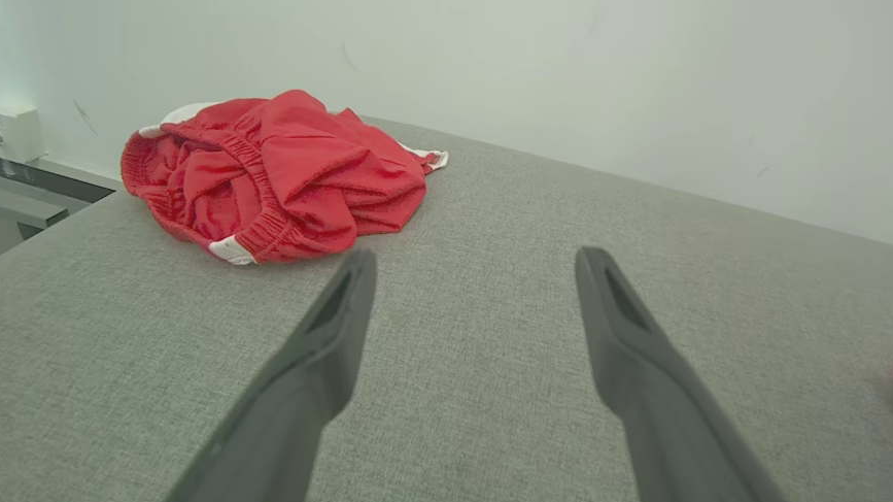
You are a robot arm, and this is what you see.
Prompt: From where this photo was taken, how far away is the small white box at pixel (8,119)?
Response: 75 cm.

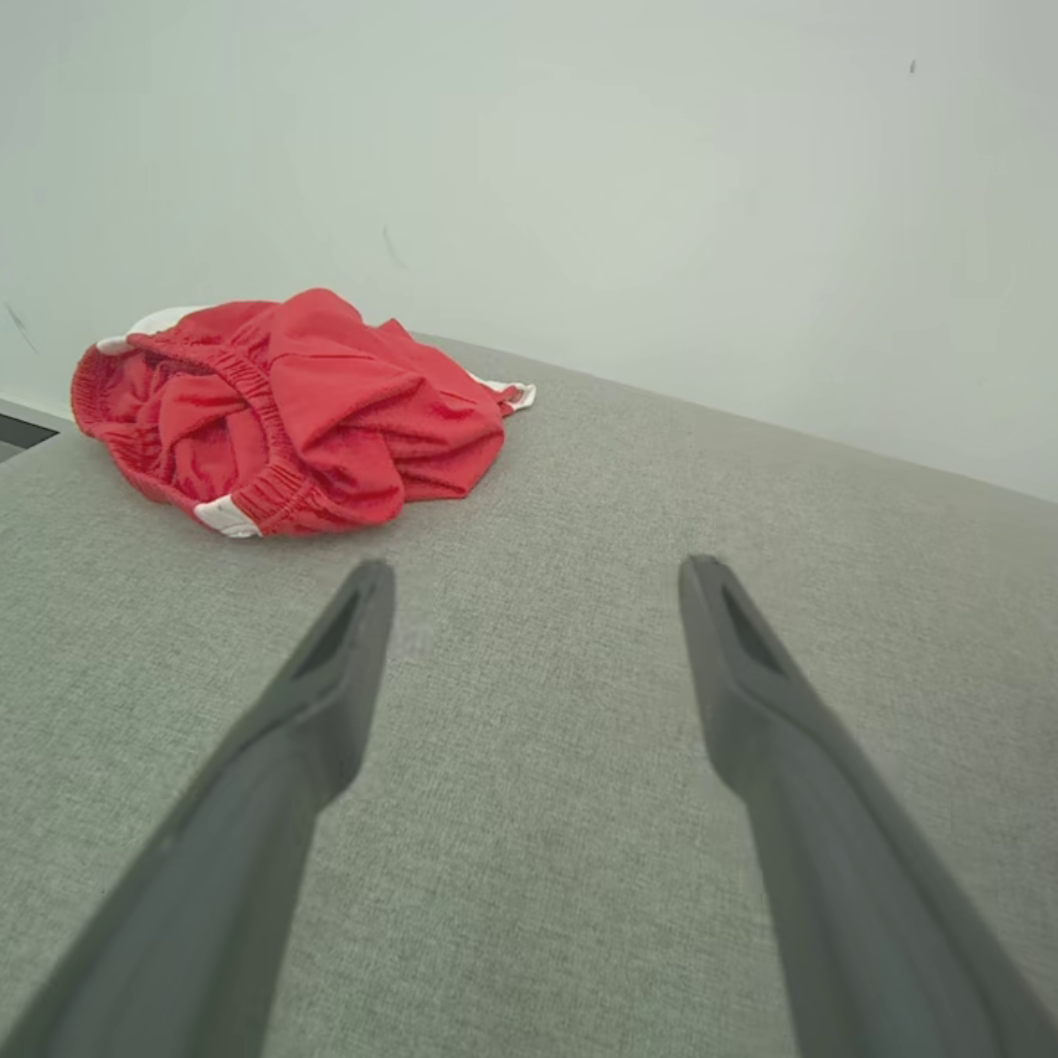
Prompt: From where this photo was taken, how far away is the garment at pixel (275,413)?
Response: 31 cm.

